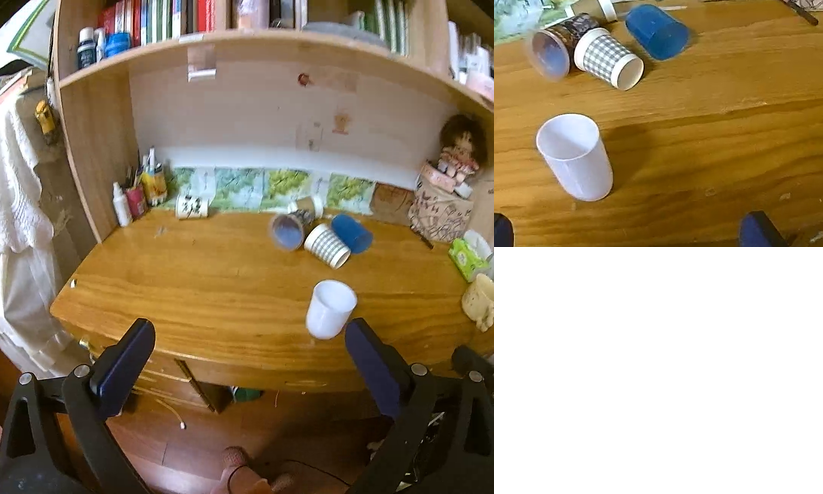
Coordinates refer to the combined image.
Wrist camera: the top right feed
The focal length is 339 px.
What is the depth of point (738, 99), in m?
0.439
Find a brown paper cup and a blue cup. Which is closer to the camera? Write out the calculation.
Brown paper cup: at (593, 7), depth ≈ 57.9 cm
Blue cup: at (657, 31), depth ≈ 48.4 cm
Comparison: 48.4 < 57.9
Closer: blue cup
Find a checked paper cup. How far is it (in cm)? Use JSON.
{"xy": [609, 62], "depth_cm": 45.7}
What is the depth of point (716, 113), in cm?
43.0
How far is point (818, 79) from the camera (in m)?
0.438
